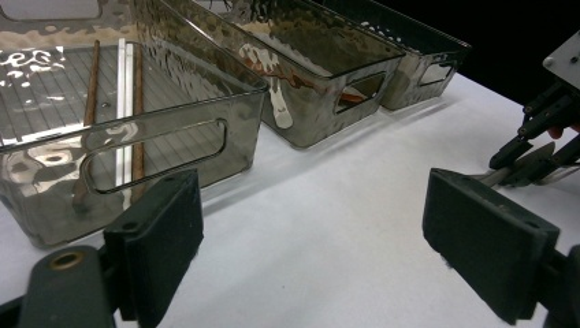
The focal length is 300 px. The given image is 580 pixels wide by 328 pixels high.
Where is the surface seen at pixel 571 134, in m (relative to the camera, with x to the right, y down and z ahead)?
(0.415, -0.044, 0.435)

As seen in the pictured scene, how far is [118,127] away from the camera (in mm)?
147

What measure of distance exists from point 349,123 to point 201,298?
0.230 metres

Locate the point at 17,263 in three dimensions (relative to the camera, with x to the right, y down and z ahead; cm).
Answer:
(-14.9, 5.4, 16.1)

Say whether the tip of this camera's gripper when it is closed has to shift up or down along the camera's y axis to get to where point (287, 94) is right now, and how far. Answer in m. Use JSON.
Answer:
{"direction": "up", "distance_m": 0.068}

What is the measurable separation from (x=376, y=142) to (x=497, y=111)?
0.274 meters

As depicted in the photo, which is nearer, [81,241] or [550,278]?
[550,278]

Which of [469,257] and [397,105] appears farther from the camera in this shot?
[397,105]

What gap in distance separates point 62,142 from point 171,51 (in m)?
0.199

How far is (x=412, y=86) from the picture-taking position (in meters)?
0.362

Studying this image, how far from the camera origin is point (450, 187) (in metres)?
0.083

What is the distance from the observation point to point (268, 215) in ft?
0.724

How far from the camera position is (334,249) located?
0.210m

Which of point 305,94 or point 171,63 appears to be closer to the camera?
point 305,94

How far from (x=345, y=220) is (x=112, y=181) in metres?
0.172

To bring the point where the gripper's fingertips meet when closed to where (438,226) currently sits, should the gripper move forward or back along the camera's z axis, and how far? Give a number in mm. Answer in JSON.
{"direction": "back", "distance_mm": 25}

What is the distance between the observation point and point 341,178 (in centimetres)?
26.8

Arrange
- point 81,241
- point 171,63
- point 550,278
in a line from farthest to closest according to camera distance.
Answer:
point 171,63
point 81,241
point 550,278

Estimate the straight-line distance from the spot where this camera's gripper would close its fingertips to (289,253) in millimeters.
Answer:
102

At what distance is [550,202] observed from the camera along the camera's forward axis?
1.009ft

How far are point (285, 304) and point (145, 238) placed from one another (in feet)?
0.435

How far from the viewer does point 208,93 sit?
270mm

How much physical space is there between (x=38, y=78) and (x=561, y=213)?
1.732 ft

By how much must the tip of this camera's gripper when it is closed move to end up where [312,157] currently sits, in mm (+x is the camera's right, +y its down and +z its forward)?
(12, -14, 167)

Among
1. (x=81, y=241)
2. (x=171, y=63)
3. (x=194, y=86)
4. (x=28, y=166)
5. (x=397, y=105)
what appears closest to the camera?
(x=28, y=166)

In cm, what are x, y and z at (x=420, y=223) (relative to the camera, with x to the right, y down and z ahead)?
(10.9, 4.9, 24.6)

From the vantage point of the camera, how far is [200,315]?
161 mm
